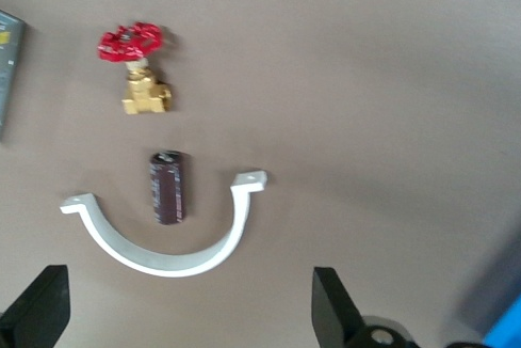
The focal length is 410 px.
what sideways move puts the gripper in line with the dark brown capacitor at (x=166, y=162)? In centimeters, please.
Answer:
Left 3.4 cm
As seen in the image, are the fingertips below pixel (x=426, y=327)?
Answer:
No
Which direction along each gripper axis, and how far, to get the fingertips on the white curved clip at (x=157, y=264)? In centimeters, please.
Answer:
Left 4.9 cm, down 9.0 cm, forward 24.0 cm
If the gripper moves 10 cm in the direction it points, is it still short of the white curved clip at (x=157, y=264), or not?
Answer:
Yes
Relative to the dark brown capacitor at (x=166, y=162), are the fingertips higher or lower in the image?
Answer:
Lower
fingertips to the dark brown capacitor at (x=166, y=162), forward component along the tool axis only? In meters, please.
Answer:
0.202 m
